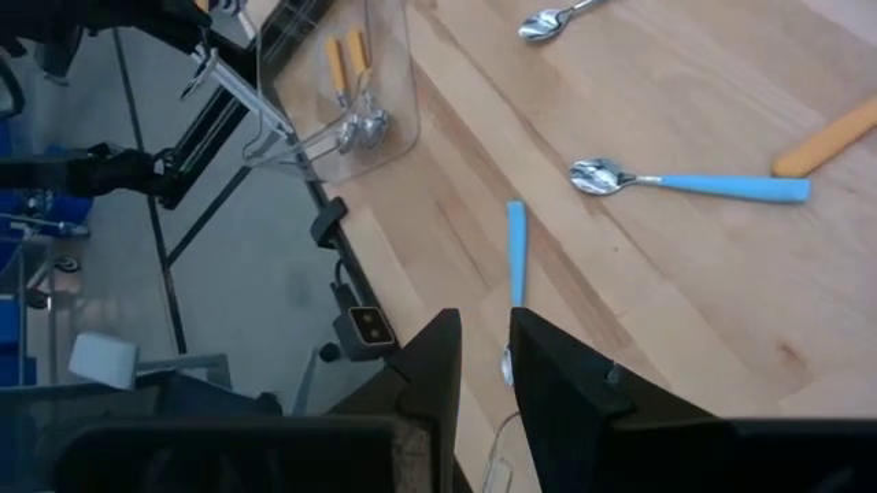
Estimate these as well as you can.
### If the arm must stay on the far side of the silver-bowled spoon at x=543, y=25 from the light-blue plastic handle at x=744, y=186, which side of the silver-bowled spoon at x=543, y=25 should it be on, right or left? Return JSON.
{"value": "left"}

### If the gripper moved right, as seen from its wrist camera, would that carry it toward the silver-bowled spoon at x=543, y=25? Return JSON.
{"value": "yes"}

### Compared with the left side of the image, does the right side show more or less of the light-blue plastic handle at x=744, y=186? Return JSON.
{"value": "more"}

